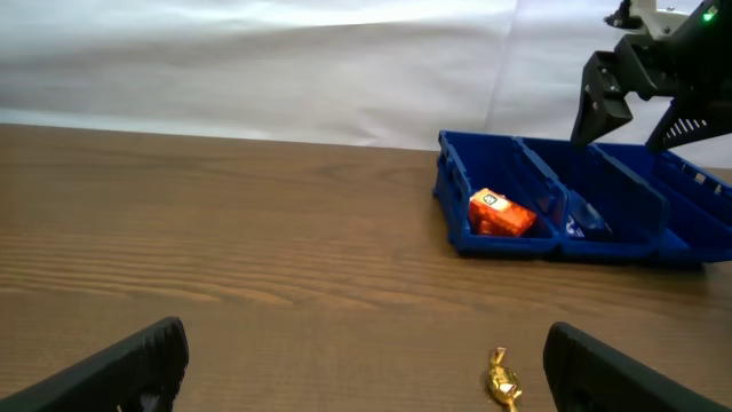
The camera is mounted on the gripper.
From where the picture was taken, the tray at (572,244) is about 363 mm away.
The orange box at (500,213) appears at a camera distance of 383 mm.
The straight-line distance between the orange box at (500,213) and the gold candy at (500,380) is 174 mm.
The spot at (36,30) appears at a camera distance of 518 mm.
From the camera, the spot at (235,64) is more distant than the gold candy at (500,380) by 271 mm.
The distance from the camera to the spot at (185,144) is 570 mm.
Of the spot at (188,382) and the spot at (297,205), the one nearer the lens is the spot at (188,382).
